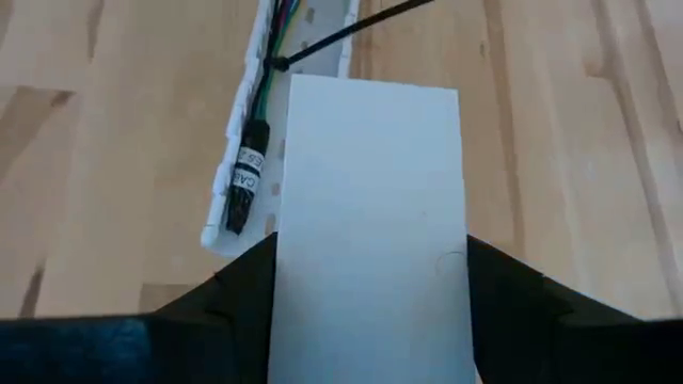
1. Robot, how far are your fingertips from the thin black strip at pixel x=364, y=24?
Around 0.19 m.
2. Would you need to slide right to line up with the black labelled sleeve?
No.
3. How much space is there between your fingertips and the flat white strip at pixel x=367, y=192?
Around 0.03 m.
